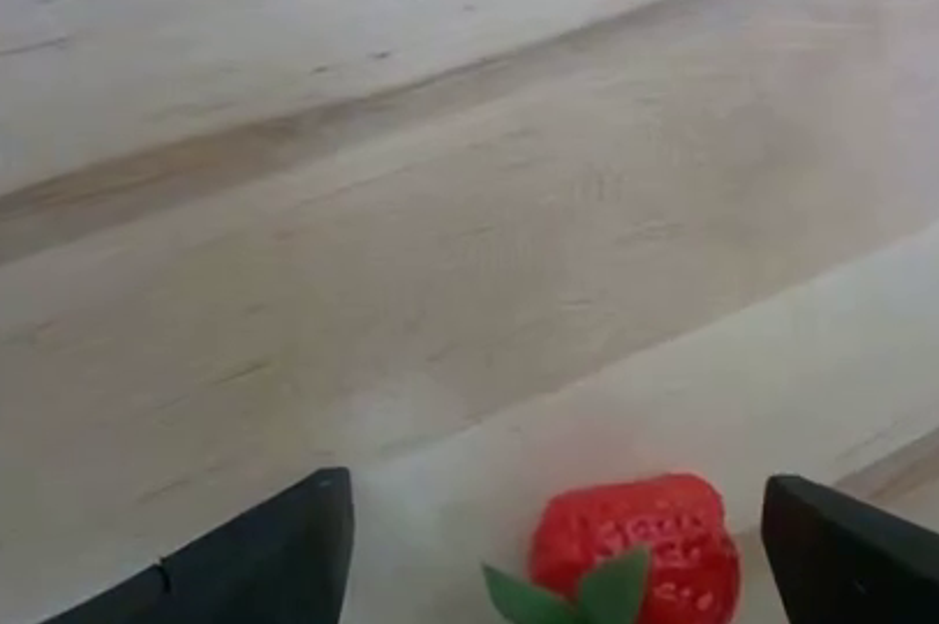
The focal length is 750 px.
From where the fingers are now, what move reaches the strawberry seen at 637,572? Give all three directions. [metres] -> 0.010 to the right, 0.005 down, 0.010 back
